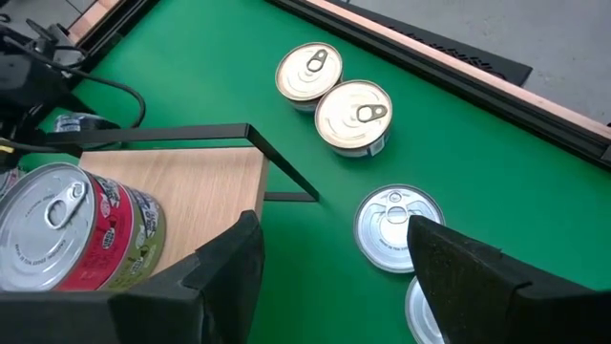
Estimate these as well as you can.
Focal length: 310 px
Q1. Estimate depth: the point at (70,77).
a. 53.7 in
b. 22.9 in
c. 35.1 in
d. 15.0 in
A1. b

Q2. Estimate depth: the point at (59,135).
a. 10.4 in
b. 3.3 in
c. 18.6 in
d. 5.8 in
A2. a

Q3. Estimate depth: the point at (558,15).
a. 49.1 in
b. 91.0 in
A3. a

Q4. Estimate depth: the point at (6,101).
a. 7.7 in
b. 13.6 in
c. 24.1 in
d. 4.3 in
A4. b

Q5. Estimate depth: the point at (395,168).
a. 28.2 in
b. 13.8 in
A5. b

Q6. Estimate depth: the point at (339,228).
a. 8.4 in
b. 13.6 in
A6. b

